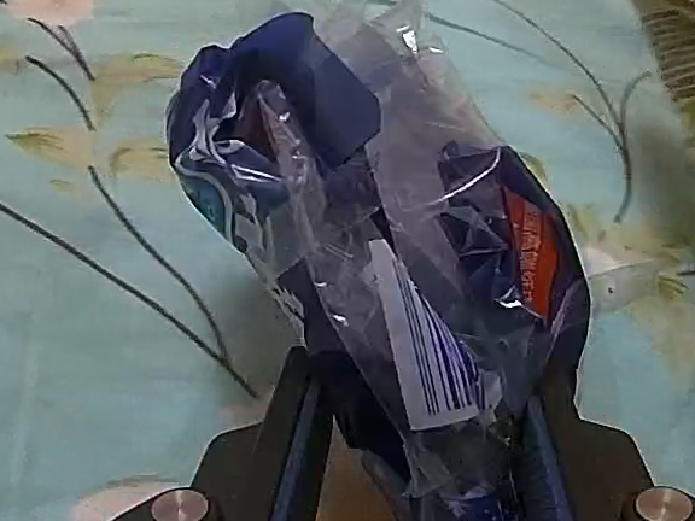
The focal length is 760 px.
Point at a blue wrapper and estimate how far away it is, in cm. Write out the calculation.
Position in the image: (420, 259)
Opposite edges: (319, 356), (554, 204)
Size in pixels = √((554 − 319)² + (356 − 204)²) = 280 px
Real size ≈ 4.1 cm
Distance = focal length × real size ÷ size in pixels = 760 × 4.1 ÷ 280 = 11.1 cm
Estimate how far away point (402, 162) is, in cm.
10.5
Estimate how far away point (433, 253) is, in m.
0.103
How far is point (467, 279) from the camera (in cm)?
10.4
